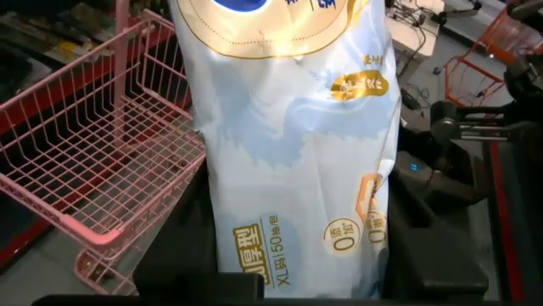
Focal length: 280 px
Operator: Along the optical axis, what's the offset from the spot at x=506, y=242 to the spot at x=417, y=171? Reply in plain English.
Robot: About -0.23 m.
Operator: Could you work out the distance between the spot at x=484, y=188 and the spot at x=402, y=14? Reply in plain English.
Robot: Roughly 1.14 m in a straight line.
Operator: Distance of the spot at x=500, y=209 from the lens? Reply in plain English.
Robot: The spot at x=500, y=209 sits about 1.80 m away.
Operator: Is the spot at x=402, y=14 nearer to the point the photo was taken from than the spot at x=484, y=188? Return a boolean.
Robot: true
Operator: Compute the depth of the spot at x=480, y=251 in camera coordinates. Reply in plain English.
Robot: It's 1.59 m away.
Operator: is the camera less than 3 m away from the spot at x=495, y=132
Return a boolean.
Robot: true
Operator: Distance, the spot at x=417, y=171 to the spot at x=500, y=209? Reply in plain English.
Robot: About 0.92 m, straight-line.
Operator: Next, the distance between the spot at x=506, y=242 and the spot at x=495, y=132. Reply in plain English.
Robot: Straight line: 0.72 m.
